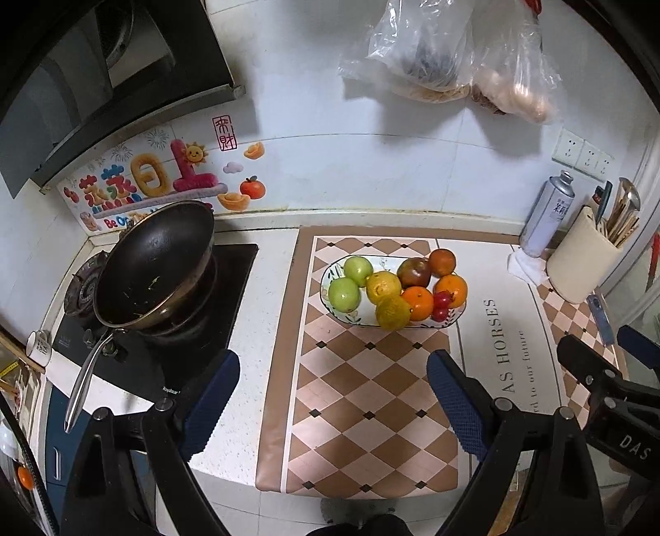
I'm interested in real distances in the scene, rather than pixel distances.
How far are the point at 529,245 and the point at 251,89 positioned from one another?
2.368ft

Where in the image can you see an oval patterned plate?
(330, 275)

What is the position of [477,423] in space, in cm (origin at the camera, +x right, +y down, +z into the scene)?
(4.9, 4.8, 6.4)

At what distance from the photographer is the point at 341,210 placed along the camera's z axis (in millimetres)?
574

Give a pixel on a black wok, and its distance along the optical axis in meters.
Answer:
(155, 264), 0.476 meters

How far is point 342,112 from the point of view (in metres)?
0.39

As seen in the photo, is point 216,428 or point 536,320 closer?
point 216,428

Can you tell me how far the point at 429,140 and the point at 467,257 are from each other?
27.5 centimetres

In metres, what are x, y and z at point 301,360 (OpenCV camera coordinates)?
(-0.050, 0.135, 0.408)

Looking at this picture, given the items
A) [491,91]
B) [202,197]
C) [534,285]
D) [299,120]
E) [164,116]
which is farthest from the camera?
[202,197]

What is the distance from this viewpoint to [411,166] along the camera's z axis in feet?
1.54

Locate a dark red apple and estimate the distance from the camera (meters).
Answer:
(413, 272), 0.431 meters

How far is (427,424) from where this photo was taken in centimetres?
32.5

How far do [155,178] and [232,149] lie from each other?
0.807 feet

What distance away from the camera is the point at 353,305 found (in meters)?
0.42

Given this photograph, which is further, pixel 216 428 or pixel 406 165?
pixel 406 165

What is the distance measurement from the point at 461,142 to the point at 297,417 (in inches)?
22.97

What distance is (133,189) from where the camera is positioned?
51.4 centimetres

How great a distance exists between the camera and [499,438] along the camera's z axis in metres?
0.05

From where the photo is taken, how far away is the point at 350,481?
0.28 m
